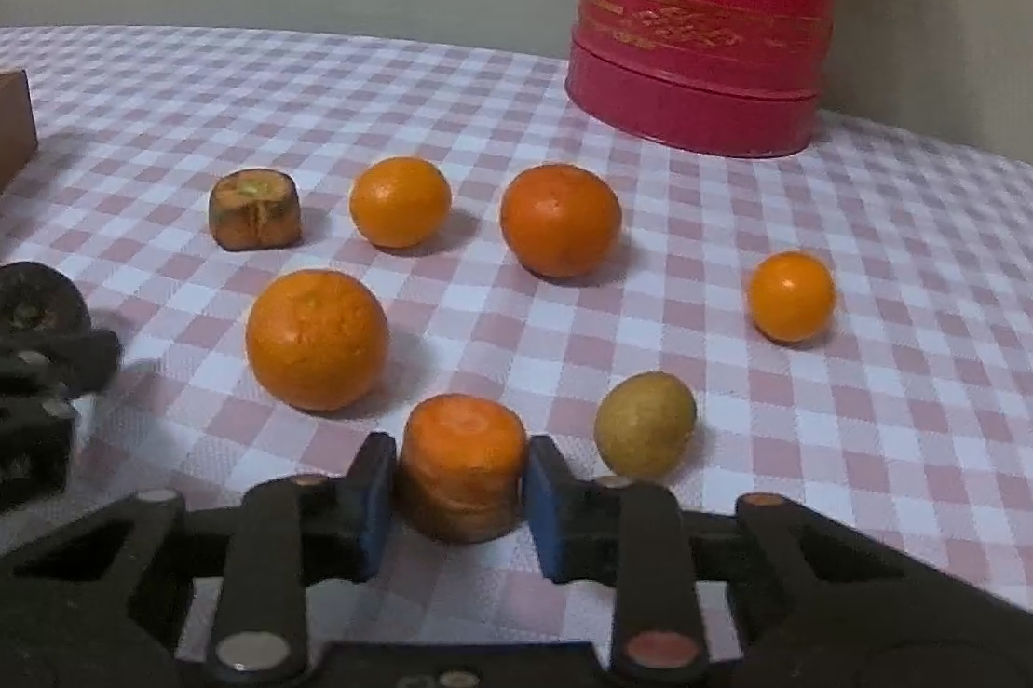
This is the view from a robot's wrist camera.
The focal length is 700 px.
**For my lab report, what is the width of the small orange fruit @ (319, 330)? [m] Just the number.**
0.037

